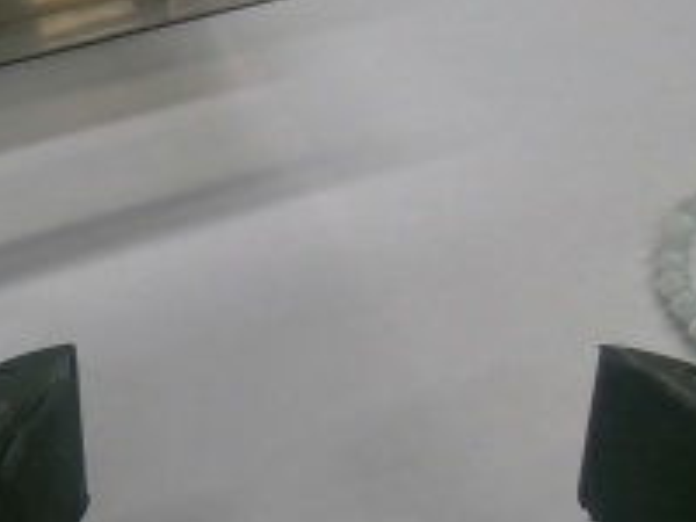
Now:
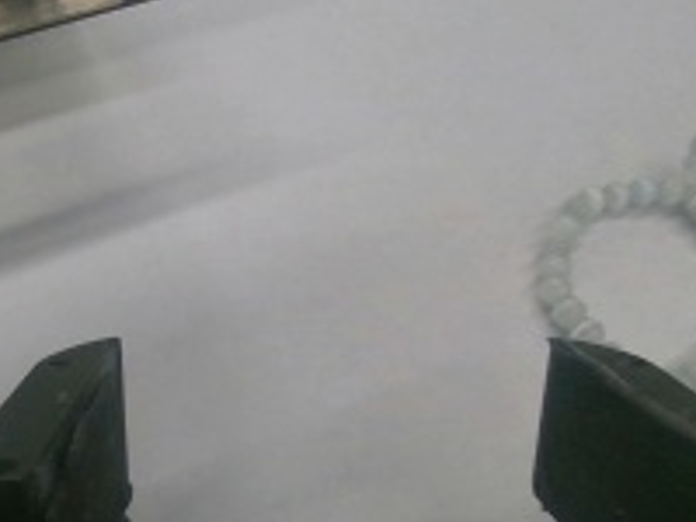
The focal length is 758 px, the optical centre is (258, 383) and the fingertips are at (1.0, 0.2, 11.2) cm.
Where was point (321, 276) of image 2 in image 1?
[445, 260]
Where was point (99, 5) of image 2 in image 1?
[237, 1]
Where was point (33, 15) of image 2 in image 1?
[163, 11]
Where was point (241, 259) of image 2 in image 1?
[370, 240]
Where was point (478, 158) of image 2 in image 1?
[597, 156]
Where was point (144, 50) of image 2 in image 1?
[276, 44]
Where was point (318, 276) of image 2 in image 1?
[442, 260]
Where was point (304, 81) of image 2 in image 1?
[431, 77]
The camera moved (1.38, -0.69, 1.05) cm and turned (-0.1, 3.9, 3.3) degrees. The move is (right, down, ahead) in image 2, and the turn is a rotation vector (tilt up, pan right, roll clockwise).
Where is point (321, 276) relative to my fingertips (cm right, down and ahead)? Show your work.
Same point in image 1: (445, 260)
Lens distortion: small
Corrected for the turn = (445, 260) rotated by (0.1, -3.9, -3.3) degrees = (384, 251)
Shift in x = 384 - 321 = 63 px
Pixels from centre = 384 - 258 = 126 px
Depth = (focal length * move right - pixels from centre * move ahead) / shift = (758 * 1.38 - 126 * 1.05) / 63 = (1046.04 - 132.3) / 63 = 913.74 / 63 = 14.5 cm
Right of the camera = (x - centre x) * depth / focal length = (321 - 258) * 14.5 / 758 = 1.2 cm
Down from the camera = (y - centre y) * depth / focal length = (276 - 383) * 14.5 / 758 = -2.0 cm
From the fingertips = (right, down, depth) - fingertips = (1.2, -2.0, 14.5) - (1.0, 0.2, 11.2) = (0.2, -2.2, 3.3) cm
Would closing now pinch that exact spot? no
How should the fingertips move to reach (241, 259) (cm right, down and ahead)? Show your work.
Same point in image 1: (370, 240)
Lens distortion: small
Corrected for the turn = (370, 240) rotated by (0.1, -3.9, -3.3) degrees = (309, 235)
Shift in x = 309 - 241 = 68 px
Pixels from centre = 309 - 258 = 51 px
Depth = (focal length * move right - pixels from centre * move ahead) / shift = (758 * 1.38 - 51 * 1.05) / 68 = (1046.04 - 53.55) / 68 = 992.49 / 68 = 14.6 cm
Right of the camera = (x - centre x) * depth / focal length = (241 - 258) * 14.6 / 758 = -0.3 cm
Down from the camera = (y - centre y) * depth / focal length = (259 - 383) * 14.6 / 758 = -2.4 cm
From the fingertips = (right, down, depth) - fingertips = (-0.3, -2.4, 14.6) - (1.0, 0.2, 11.2) = (-1.3, -2.6, 3.4) cm
Would closing now pinch that exact spot? no
